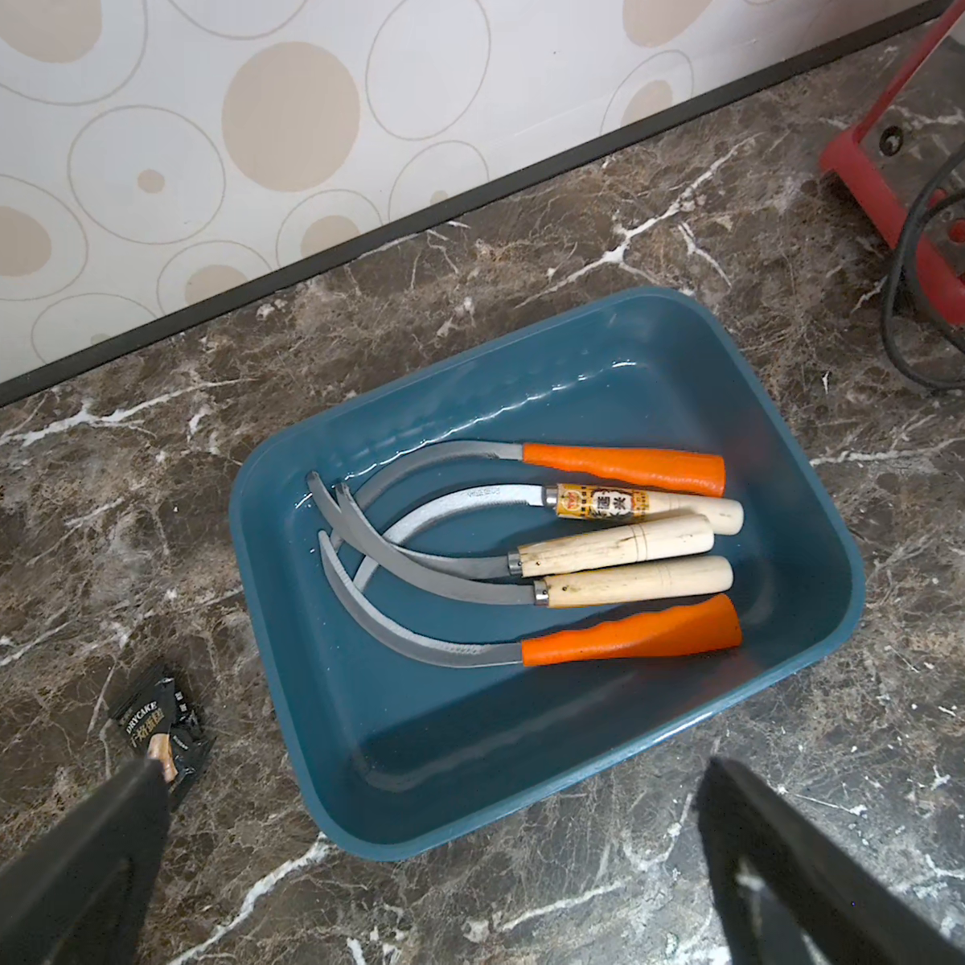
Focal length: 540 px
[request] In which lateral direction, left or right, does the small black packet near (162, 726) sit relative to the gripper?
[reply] Left
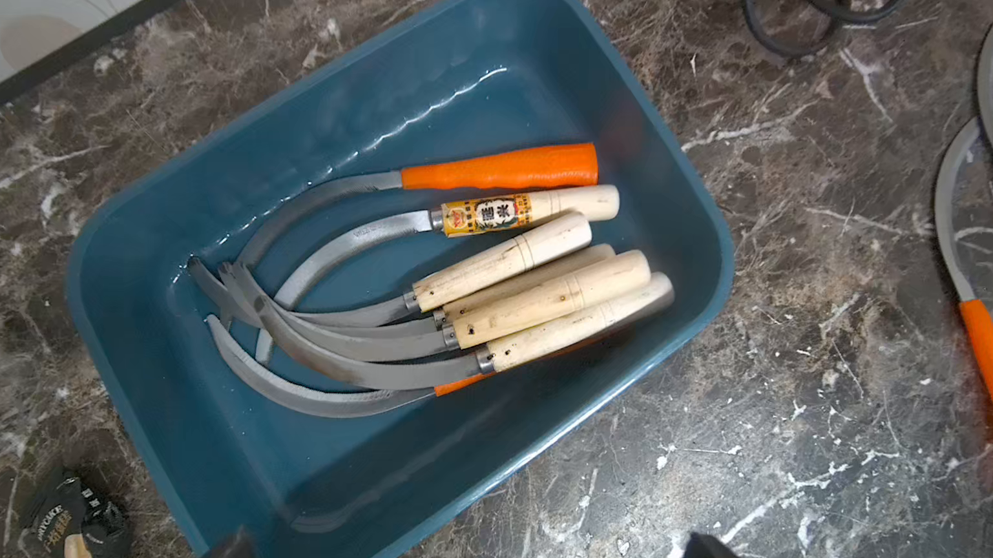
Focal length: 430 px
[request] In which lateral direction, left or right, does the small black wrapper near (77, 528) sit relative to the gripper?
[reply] Left
